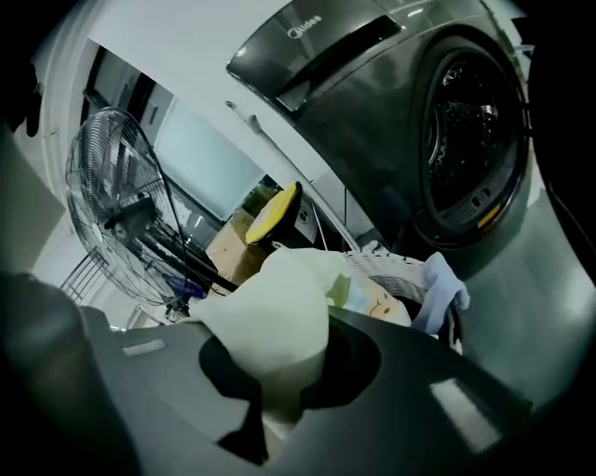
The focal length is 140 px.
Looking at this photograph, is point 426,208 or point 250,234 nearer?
point 426,208

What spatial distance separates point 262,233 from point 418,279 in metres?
0.667

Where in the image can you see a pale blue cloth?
(442, 289)

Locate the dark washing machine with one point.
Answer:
[420, 140]

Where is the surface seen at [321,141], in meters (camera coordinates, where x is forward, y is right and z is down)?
(0.160, 0.033, -0.119)

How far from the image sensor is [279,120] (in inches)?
27.42

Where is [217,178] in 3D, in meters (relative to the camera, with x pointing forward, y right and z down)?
(1.250, -0.782, -0.565)

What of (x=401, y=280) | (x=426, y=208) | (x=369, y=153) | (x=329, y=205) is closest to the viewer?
(x=369, y=153)

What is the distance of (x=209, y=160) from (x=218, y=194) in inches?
14.34

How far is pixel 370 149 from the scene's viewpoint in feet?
0.518

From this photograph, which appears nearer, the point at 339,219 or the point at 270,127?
the point at 339,219

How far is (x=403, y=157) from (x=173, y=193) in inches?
75.86

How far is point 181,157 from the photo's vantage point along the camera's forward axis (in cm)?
110.8

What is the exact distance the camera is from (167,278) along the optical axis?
6.218 feet

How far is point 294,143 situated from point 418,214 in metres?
0.805

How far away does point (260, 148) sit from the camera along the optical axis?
789mm

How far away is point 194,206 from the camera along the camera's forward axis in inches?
53.74

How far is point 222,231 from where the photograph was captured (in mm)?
1075

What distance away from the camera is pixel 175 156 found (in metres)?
1.097
